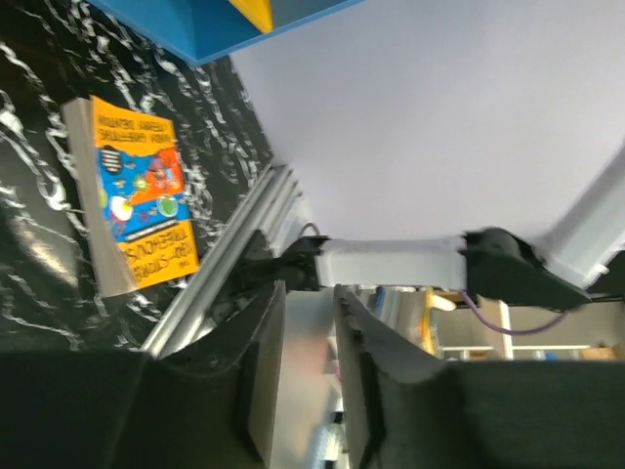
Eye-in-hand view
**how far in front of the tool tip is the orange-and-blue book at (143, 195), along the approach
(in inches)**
Approximately 9.1 in.

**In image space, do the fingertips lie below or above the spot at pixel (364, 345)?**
Above.

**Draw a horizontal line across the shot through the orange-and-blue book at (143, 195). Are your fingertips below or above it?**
Below.

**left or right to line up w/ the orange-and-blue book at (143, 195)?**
Left.

